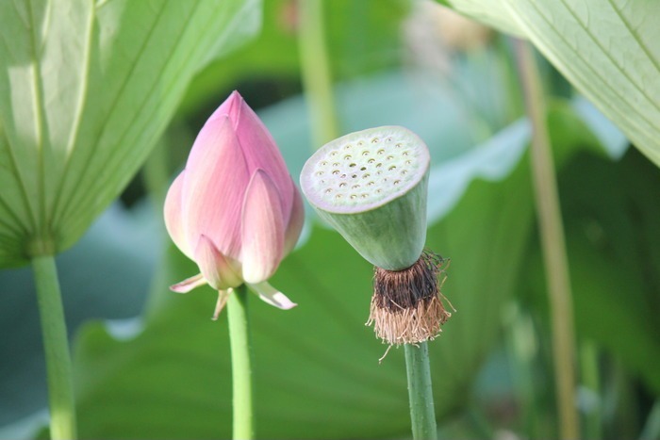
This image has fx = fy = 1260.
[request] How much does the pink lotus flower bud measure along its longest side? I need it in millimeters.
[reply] 134 mm
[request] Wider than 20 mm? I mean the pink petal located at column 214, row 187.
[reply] Yes
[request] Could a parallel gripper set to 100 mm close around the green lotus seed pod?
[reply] Yes
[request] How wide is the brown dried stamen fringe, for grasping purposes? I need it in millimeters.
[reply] 48 mm
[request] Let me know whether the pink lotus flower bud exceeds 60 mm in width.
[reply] Yes
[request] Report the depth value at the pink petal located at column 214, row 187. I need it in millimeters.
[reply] 770 mm
